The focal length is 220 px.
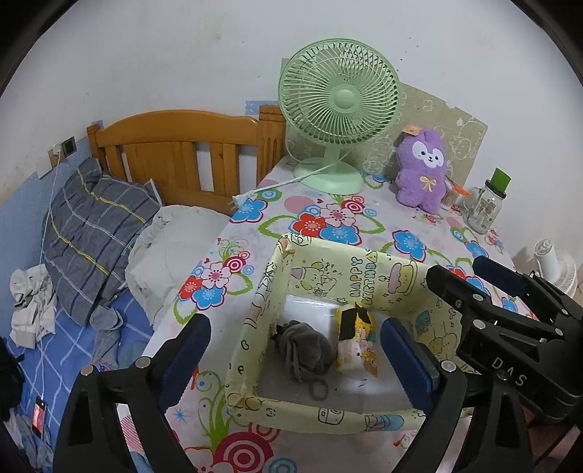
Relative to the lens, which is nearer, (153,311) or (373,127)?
(373,127)

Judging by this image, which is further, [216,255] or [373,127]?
[373,127]

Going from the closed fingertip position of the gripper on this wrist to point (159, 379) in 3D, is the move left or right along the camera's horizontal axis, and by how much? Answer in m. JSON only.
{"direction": "left", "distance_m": 0.048}

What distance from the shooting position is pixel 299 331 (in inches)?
7.26

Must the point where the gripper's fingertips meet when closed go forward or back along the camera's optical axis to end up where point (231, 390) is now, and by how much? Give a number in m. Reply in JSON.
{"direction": "back", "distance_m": 0.019}

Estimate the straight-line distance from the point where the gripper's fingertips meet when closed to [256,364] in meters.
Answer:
0.06

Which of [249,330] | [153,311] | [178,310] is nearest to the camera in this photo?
[249,330]

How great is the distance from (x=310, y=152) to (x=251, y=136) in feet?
0.58

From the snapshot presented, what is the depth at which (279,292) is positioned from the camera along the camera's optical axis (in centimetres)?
20.9

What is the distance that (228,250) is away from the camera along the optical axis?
0.32 metres

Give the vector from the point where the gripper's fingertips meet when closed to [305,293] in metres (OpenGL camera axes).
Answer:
(0.013, -0.010, -0.125)

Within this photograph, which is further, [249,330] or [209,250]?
[209,250]

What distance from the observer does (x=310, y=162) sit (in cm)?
52.3

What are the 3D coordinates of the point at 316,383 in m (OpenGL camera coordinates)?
(0.022, -0.130, -0.198)

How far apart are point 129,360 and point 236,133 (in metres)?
0.69

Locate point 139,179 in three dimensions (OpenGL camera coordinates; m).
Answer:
(-0.656, 0.320, -0.748)

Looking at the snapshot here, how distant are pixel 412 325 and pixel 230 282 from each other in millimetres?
243

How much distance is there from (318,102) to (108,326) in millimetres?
721

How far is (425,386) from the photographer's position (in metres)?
0.06

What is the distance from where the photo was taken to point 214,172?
67.5 centimetres

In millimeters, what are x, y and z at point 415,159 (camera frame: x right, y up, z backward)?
(289, 224, -441)

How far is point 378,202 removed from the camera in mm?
477

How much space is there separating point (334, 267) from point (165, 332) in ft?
0.67

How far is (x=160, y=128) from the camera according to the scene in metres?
0.58

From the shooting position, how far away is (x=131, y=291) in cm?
53.8

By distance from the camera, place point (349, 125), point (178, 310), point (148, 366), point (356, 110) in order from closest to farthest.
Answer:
point (148, 366), point (178, 310), point (356, 110), point (349, 125)

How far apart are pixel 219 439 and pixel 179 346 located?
0.16 metres
